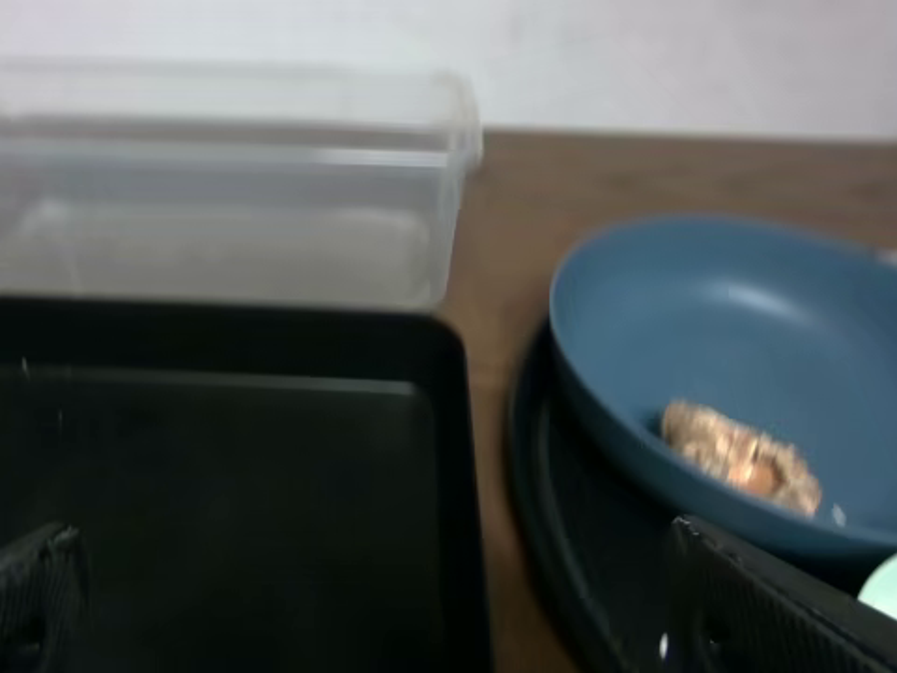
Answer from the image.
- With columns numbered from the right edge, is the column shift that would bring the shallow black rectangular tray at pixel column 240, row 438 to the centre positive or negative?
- Negative.
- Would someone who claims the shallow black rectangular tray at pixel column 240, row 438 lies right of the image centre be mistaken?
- Yes.
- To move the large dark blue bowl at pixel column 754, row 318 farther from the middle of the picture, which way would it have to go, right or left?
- Right.
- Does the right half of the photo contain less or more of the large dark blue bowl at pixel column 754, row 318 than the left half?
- More.
